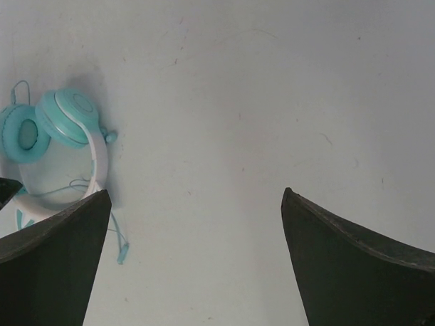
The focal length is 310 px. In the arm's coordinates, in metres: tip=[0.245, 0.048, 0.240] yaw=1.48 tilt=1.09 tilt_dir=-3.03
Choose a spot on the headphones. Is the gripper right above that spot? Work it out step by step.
Headphones: at (67, 118)
Where the gripper would land: (267, 207)
Error right in the image ≈ -0.243 m
Error up in the image ≈ 0.117 m
Image right, in the arm's axes = (cos(yaw), sin(yaw)) = (cos(1.48), sin(1.48)) = (0.091, 0.996)
Image up, in the arm's axes = (-sin(yaw), cos(yaw)) = (-0.996, 0.091)
Move = error right × image right + error up × image up = -0.243 × (0.091, 0.996) + 0.117 × (-0.996, 0.091) = (-0.139, -0.231) m
Target = tip + move = (0.245, 0.048) + (-0.139, -0.231) = (0.106, -0.183) m
Length of the move = √((-0.139)² + (-0.231)²) = 0.270 m
Lined up (within 0.02 m)? 0.270 ≥ 0.02, so no
